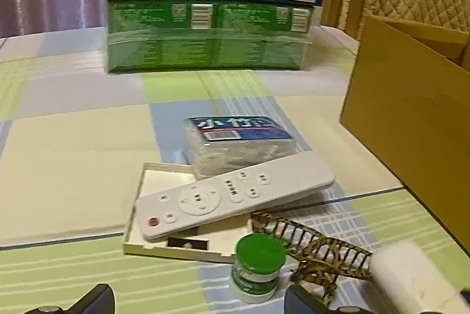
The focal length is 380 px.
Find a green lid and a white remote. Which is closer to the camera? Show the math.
Green lid: pixel (259, 253), depth ≈ 21.6 cm
White remote: pixel (281, 180), depth ≈ 27.0 cm
Depths: 21.6 < 27.0
Closer to the camera: green lid
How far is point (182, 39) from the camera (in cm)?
42.6
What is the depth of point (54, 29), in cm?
123.8
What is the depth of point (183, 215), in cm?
25.6
